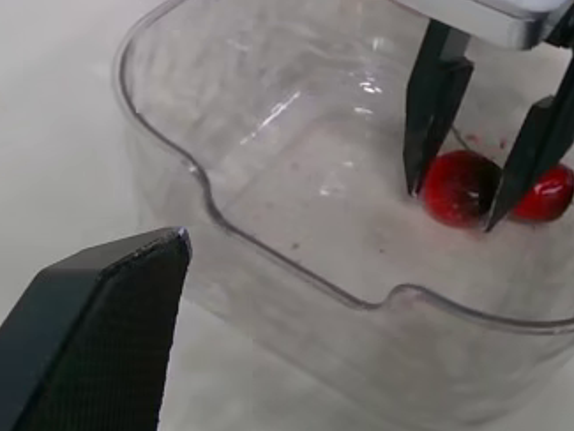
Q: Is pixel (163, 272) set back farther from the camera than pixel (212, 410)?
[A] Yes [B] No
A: [B]
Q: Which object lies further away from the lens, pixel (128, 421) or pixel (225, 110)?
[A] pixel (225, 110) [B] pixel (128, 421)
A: [A]
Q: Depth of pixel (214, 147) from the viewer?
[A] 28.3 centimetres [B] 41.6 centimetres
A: [A]
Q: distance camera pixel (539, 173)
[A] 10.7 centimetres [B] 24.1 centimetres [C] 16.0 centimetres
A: [B]
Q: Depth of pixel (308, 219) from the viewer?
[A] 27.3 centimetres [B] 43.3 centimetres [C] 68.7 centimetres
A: [A]
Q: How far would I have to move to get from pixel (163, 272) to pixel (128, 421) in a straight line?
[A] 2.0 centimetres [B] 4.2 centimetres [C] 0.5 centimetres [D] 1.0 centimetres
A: [A]
